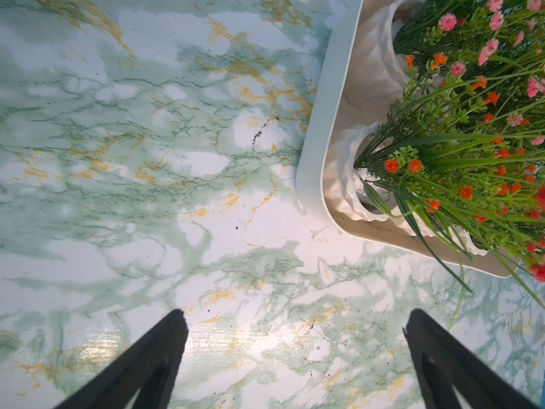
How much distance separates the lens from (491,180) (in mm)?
158

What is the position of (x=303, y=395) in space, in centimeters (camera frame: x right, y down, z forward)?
(4.0, 21.8, 28.9)

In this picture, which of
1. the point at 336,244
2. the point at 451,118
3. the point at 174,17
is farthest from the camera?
the point at 336,244

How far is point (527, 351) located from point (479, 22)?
2.269 ft

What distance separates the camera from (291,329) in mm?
277

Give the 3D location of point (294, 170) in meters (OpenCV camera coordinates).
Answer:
(0.027, -0.037, 0.265)

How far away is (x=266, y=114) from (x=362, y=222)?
0.499 ft

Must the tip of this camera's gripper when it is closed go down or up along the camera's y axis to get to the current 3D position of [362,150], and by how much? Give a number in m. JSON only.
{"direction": "up", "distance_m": 0.093}

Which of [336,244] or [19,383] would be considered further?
[336,244]

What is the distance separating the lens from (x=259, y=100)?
0.245 metres

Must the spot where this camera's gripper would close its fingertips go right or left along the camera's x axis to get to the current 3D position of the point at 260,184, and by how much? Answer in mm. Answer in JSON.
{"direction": "left", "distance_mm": 21}

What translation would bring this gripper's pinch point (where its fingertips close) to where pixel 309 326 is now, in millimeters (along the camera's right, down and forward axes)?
(39, 94, 189)

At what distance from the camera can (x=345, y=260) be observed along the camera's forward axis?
0.980 feet

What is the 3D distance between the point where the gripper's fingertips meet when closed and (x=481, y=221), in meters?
0.145

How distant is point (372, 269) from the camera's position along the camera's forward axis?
31.5cm

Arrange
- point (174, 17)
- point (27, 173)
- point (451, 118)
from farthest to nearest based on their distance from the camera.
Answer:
1. point (174, 17)
2. point (27, 173)
3. point (451, 118)

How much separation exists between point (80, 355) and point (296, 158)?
257 millimetres

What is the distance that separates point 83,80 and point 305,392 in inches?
14.92

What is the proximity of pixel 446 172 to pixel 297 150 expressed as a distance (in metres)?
0.150

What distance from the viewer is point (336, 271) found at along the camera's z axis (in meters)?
0.295

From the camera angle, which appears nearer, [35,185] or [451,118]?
[451,118]

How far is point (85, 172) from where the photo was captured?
7.98 inches

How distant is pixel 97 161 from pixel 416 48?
11.68 inches

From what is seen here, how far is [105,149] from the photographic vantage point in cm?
20.6

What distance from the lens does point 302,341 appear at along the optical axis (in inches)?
11.18

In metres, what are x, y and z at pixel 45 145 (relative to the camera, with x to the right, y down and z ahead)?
(-0.176, -0.044, 0.193)
